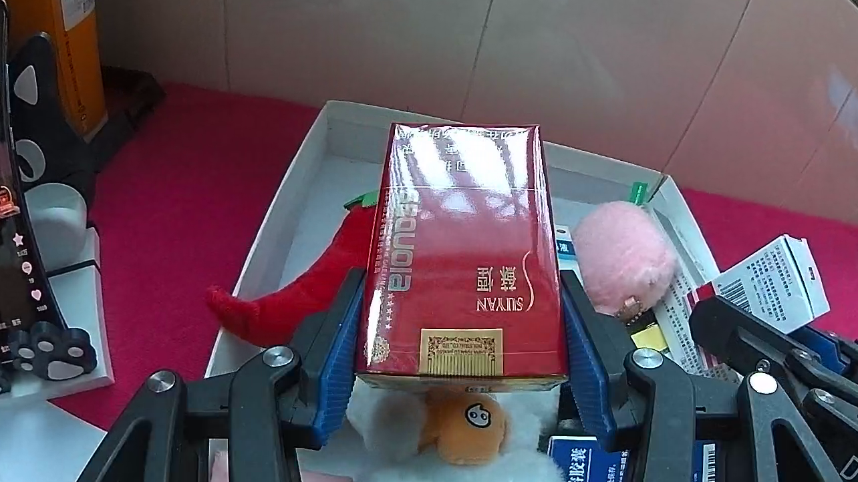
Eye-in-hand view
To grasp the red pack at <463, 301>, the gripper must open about 5.0 centimeters.
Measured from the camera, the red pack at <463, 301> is 10.0 centimeters away.
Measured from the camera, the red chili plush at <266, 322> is 13.4 centimeters away.
